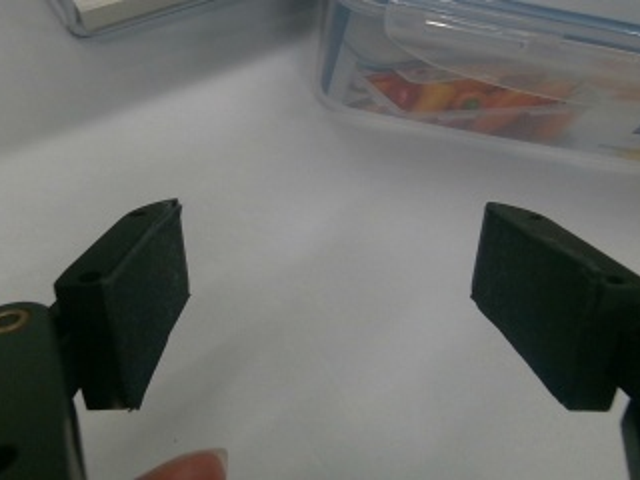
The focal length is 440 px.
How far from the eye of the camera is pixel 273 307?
0.513 ft

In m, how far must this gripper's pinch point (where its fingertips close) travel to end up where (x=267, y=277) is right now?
0.054

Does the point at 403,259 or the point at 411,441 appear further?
the point at 403,259

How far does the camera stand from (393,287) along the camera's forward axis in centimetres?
16.9

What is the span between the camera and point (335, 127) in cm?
20.1

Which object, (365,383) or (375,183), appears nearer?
(365,383)

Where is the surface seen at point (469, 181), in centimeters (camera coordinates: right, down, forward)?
(6.8, -2.7, 20.1)

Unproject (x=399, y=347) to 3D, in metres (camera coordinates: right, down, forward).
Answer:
(0.028, 0.039, 0.158)

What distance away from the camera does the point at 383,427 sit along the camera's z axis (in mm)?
144

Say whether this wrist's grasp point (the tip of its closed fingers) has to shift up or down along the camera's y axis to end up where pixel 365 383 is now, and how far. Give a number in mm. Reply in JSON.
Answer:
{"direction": "down", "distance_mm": 42}

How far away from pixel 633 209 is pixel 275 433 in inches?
7.66

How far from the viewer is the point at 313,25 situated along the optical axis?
0.761ft

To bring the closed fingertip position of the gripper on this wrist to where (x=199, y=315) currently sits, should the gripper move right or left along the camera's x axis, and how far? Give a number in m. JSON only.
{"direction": "left", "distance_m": 0.047}

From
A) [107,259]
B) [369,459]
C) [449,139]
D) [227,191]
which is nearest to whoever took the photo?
[107,259]

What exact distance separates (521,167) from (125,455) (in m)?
0.202

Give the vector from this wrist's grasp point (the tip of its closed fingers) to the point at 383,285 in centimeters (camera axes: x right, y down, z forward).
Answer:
(1.9, 1.0, 5.5)

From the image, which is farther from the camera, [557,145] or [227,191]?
[557,145]

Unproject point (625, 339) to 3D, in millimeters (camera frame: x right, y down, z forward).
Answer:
(53, 17, 78)

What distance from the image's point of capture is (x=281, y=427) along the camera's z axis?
13.9 cm

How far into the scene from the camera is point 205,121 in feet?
0.621

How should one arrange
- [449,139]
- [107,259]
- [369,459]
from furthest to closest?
1. [449,139]
2. [369,459]
3. [107,259]

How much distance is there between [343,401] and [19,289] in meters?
0.116

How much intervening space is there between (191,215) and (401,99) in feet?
0.351

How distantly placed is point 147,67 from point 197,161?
0.192 ft

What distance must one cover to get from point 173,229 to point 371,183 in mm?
112

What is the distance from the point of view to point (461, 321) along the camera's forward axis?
0.168m

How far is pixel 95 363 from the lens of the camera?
7.1 cm
